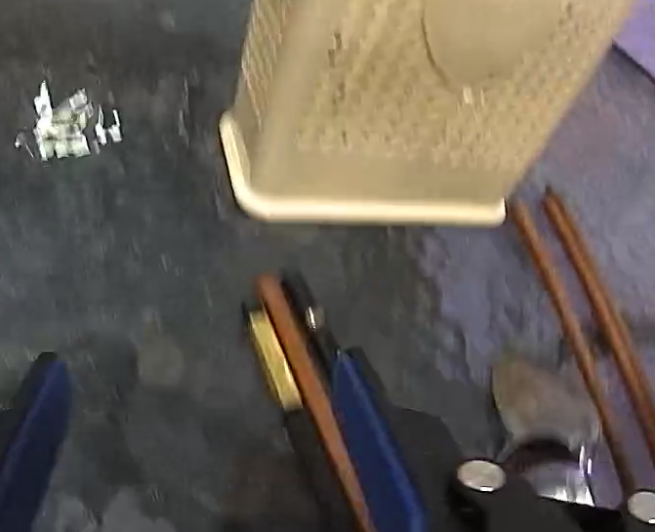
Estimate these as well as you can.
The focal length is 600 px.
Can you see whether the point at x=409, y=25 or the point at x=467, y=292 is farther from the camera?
The point at x=467, y=292
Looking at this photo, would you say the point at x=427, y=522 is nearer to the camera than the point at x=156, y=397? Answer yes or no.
Yes
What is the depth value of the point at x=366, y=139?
219 millimeters
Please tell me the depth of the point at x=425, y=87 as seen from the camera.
205 millimeters
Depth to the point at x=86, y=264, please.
197 millimeters
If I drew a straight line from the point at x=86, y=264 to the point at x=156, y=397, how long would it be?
56 millimeters
